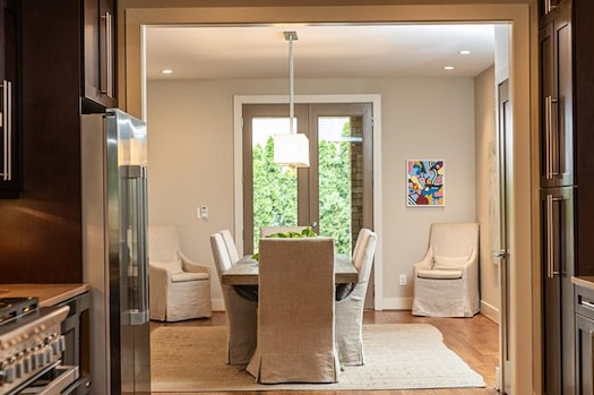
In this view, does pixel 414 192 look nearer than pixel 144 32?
No

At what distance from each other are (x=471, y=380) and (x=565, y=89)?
221 centimetres

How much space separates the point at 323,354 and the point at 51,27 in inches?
108

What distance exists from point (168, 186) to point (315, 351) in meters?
3.84

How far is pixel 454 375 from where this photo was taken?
204 inches

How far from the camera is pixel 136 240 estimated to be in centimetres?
375

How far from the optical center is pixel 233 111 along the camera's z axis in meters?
8.25

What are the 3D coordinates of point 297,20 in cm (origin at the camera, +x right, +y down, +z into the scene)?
(0, -100, 414)

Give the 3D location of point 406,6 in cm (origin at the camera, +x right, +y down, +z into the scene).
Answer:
(62, -109, 414)

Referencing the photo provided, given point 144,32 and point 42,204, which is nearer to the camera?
point 42,204

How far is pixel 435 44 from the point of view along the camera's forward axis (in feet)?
21.1

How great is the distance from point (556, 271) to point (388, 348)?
2454 millimetres

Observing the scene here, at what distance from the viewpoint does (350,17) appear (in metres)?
4.13

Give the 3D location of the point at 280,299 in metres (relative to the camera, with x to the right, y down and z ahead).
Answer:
(-0.11, 0.68, 4.87)

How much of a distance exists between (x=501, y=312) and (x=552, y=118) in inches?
53.7

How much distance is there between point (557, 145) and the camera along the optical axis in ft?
12.8

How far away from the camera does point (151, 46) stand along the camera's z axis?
21.1ft

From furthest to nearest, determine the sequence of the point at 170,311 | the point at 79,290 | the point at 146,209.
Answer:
the point at 170,311
the point at 146,209
the point at 79,290

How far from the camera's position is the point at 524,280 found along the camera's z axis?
4171 millimetres

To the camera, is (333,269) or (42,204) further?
(333,269)

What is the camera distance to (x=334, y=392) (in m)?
4.79

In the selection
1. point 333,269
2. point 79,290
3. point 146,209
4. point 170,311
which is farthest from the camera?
point 170,311

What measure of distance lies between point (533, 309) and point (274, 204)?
14.5 feet
